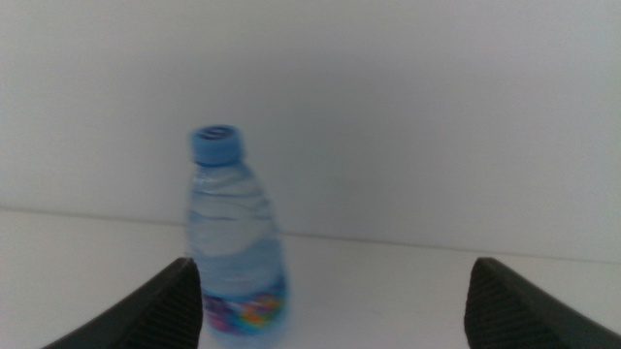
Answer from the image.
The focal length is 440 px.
what's the side-to-side gap from the fingers to the blue-capped bottle
Roughly is fine. left by 59 mm
What is the depth gap between the gripper fingertips and the blue-capped bottle, along the approach direction only? Roughly is fine. around 151 mm
